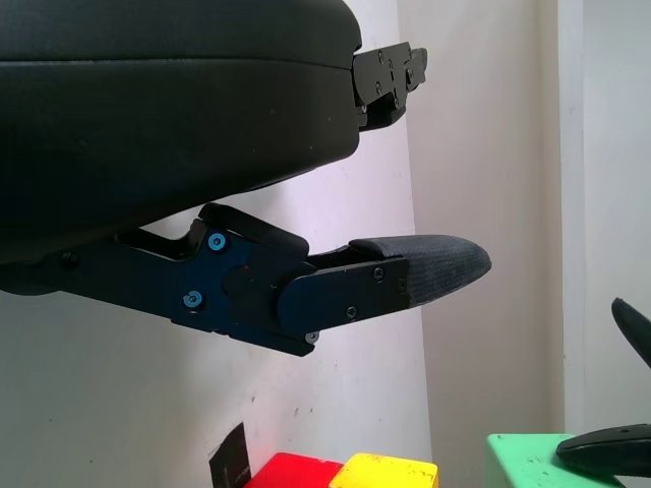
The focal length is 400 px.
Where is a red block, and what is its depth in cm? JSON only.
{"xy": [288, 470], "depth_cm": 19.4}
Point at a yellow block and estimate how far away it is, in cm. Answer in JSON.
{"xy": [367, 470], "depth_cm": 18.2}
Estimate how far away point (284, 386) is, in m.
0.217
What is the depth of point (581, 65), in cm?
35.1
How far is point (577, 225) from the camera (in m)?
0.375
